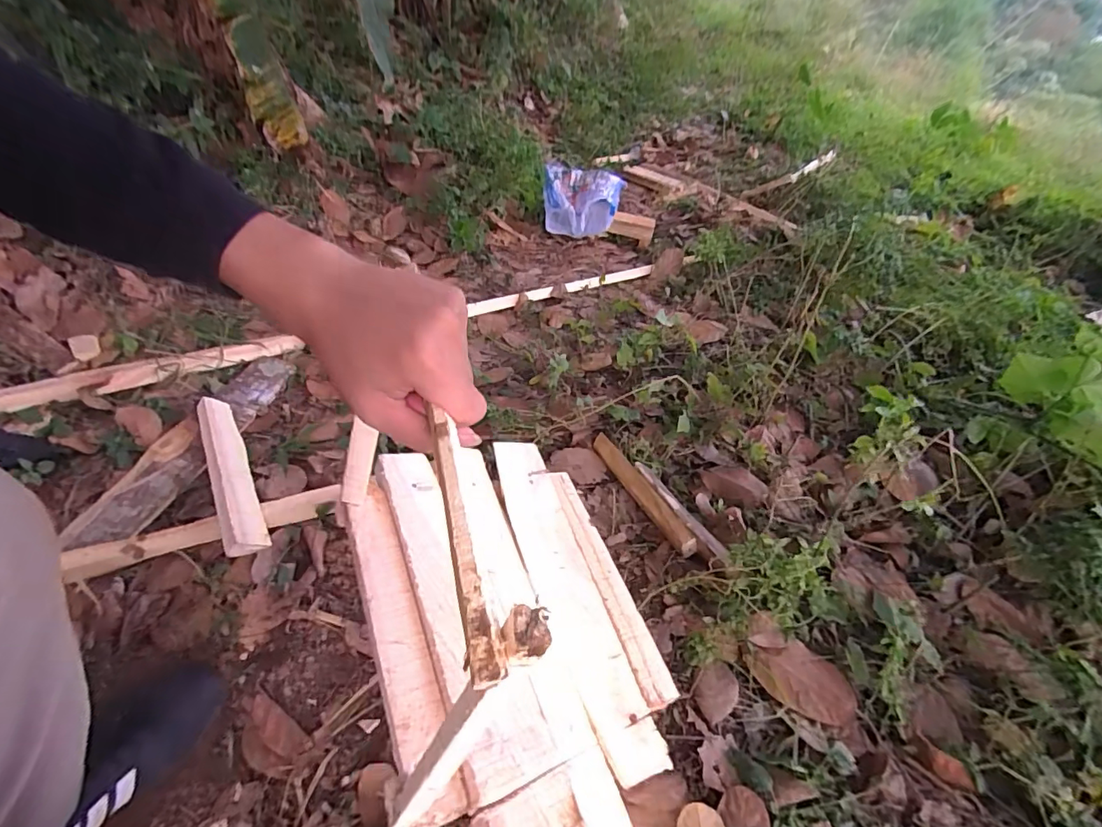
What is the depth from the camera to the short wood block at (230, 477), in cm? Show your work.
Edges: (210, 397), (249, 554)
Physical size across the line of sight ≈ 24.8 cm
Size in pixels = √((249 - 210)² + (554 - 397)²) = 162 px
Focal length ≈ 500 px
Depth = focal length × physical size / size in pixels = 500 × 24.8 / 162 = 76.5 cm
